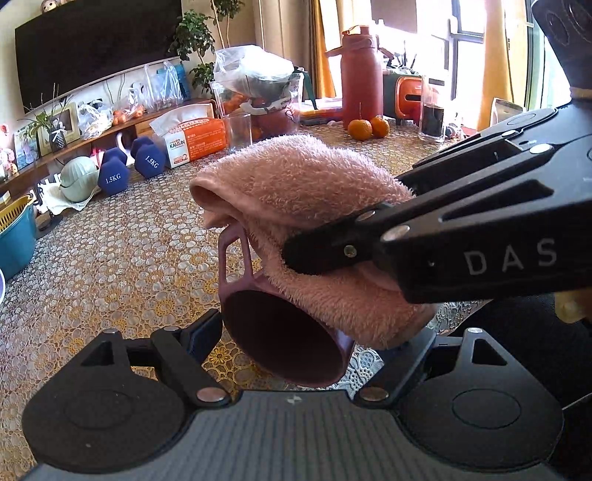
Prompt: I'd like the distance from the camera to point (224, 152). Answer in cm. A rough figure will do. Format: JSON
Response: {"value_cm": 53}

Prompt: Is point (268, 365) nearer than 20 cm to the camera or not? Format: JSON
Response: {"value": true}

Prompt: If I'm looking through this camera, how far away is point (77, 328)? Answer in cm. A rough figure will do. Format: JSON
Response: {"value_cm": 19}

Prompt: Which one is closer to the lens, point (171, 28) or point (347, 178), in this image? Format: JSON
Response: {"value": "point (347, 178)"}

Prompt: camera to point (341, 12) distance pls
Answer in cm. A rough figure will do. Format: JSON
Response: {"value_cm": 125}

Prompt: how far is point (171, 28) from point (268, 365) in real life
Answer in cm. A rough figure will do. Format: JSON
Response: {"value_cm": 199}

